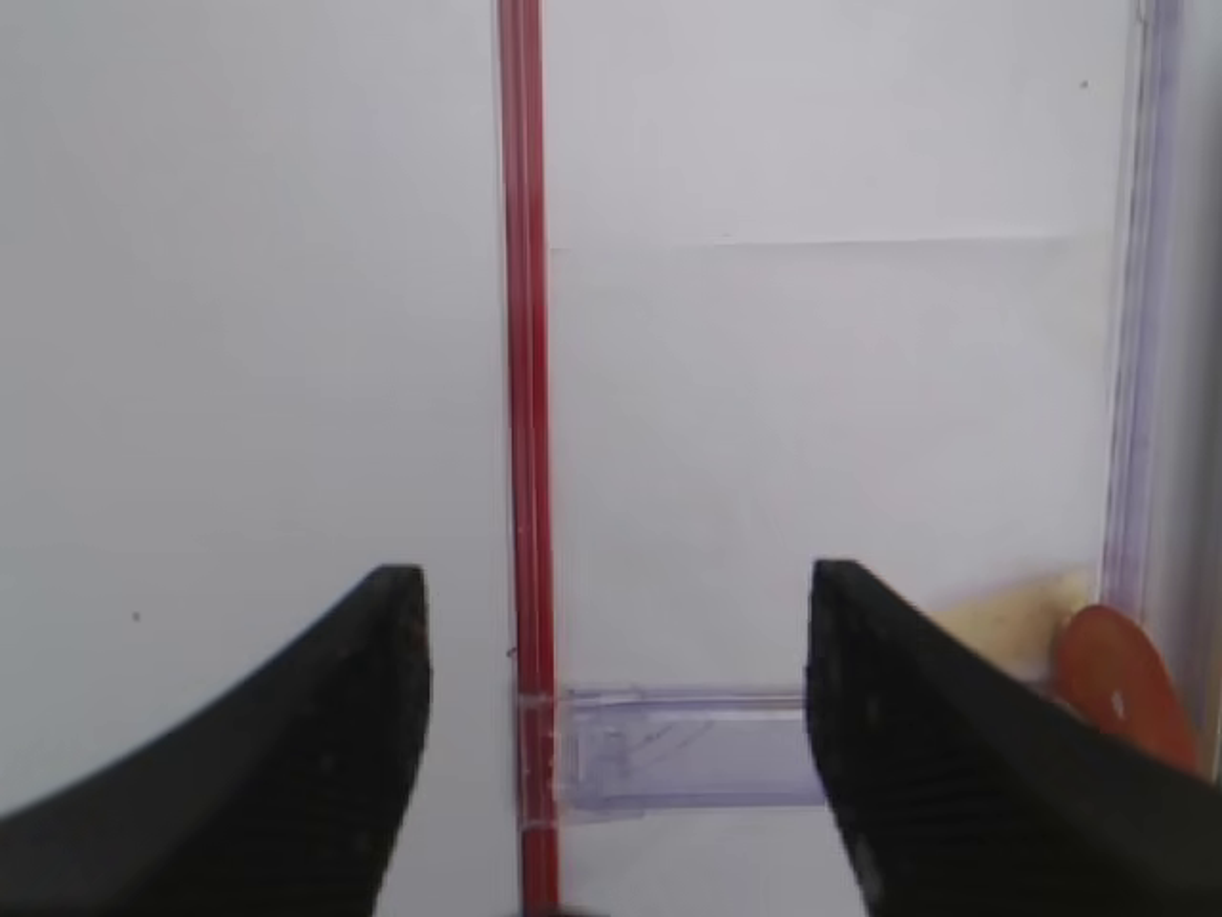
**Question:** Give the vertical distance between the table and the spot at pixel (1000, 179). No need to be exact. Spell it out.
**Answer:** zero centimetres

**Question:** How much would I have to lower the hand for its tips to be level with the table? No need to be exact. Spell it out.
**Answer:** fourteen centimetres

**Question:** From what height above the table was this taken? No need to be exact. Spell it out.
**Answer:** twenty-five centimetres

